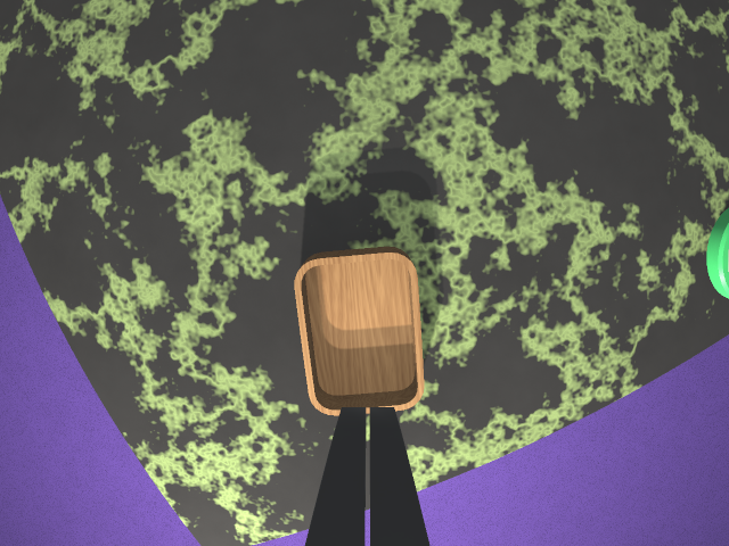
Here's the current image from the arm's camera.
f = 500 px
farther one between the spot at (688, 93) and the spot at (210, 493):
spot at (210, 493)
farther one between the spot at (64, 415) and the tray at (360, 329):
spot at (64, 415)
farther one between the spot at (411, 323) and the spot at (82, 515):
spot at (82, 515)
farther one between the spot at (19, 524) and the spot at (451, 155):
spot at (19, 524)
